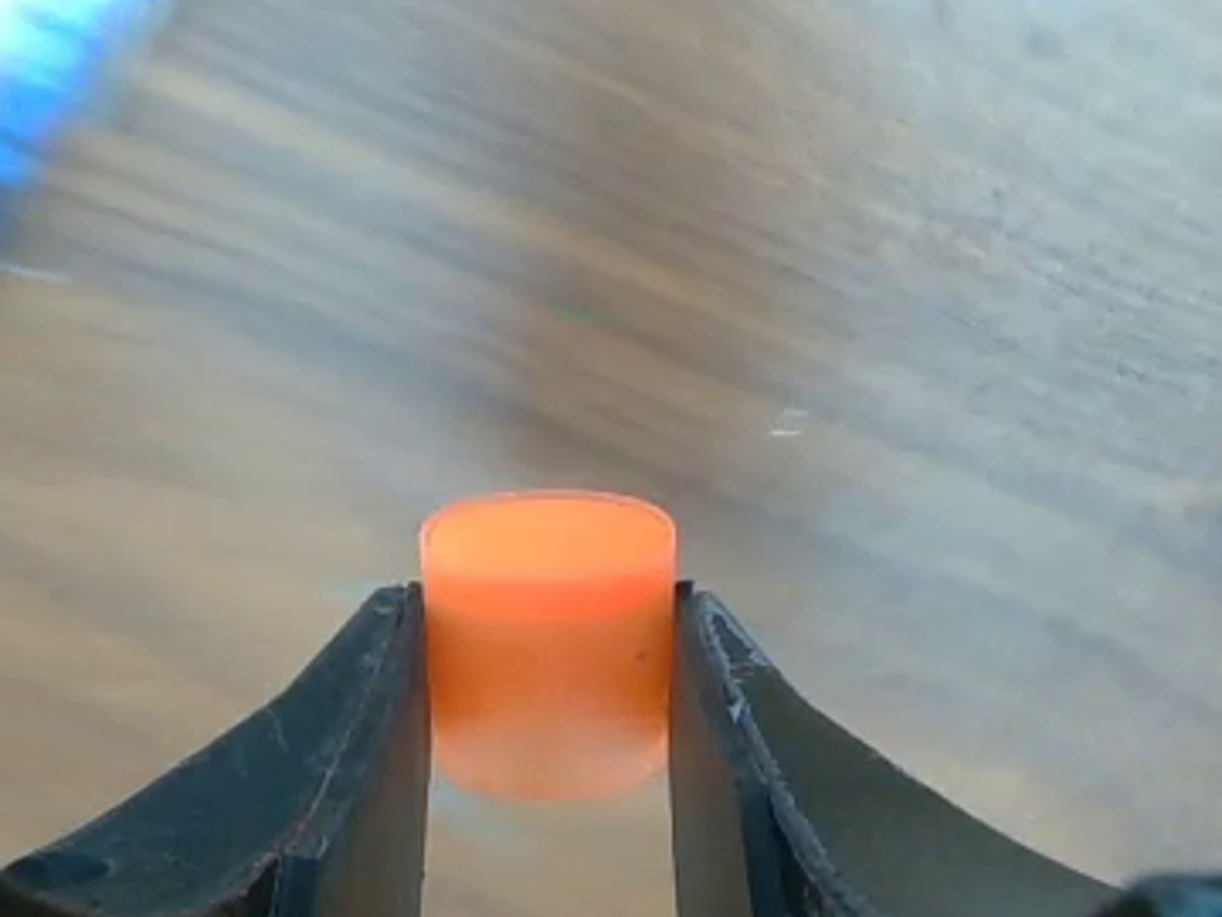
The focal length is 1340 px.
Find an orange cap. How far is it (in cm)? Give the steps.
Position in the image: (548, 589)
Edge pixels: (548, 494), (548, 796)
Size in the image = 796 - 494 = 302 px
Physical size ≈ 3.2 cm
Distance from the camera = focal length * physical size / size in the image = 1340 * 3.2 / 302 = 14.2 cm
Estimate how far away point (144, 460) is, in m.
0.210
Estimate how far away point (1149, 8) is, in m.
0.173
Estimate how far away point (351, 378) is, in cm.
20.2
